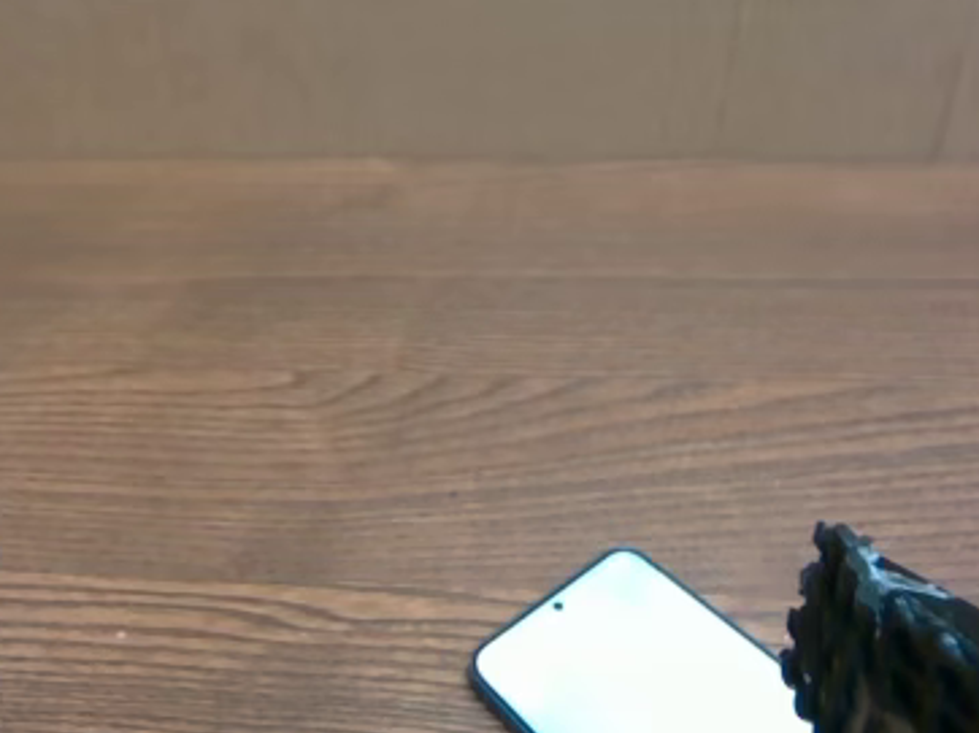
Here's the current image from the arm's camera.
> Point the gripper at the phone: going by the camera picture, up or down?
down
> How far to the side of the end effector does the phone lie? I need it in cm. Just the number. Positive means right.
7
> Estimate the camera's range to the phone. I need it in cm. Just the number.
26
